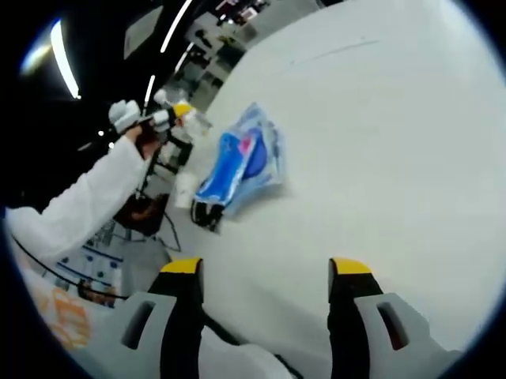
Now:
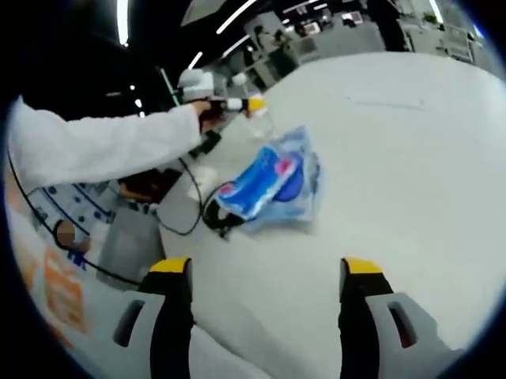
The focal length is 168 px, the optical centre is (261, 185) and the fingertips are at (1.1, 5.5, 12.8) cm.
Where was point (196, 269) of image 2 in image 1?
[205, 269]
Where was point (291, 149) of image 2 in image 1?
[249, 127]
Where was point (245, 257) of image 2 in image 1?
[235, 240]
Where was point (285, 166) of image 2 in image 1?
[246, 144]
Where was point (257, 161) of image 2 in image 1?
[221, 150]
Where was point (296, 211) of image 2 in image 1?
[265, 178]
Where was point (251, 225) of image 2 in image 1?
[231, 208]
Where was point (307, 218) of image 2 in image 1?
[276, 181]
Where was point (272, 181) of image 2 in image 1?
[238, 162]
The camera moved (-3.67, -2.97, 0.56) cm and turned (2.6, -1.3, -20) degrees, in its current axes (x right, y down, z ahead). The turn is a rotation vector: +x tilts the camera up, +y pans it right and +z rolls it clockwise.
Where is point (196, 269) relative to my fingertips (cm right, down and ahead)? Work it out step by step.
Same point in image 1: (205, 269)
Lens distortion: too large to triangulate
Depth by eye: about 26.7 cm
Right of the camera: about -12.2 cm
Down from the camera: about 15.8 cm
Offset = (right, down, depth) - fingertips = (-12.2, 15.8, 26.7) - (1.1, 5.5, 12.8) = (-13.3, 10.3, 13.9) cm
Would the fingertips close on that exact spot? no
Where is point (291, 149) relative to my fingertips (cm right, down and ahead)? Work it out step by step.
Same point in image 1: (249, 127)
Lens distortion: small
Without the rotation = (249, 127) rotated by (-2.6, 1.3, 20) degrees = (272, 135)
Disparity in x = 272 - 291 = -19 px
Pixels from centre = 272 - 261 = 11 px
Depth = (focal length * move right - pixels from centre * move ahead) / disparity = (168 * (-3.67) - 11 * 0.56) / (-19) = (-616.56 - 6.16) / (-19) = -622.72 / (-19) = 32.8 cm
Right of the camera: about 5.9 cm
Down from the camera: about -7.2 cm
Offset = (right, down, depth) - fingertips = (5.9, -7.2, 32.8) - (1.1, 5.5, 12.8) = (4.8, -12.7, 20.0) cm
Would the fingertips close on that exact spot? no
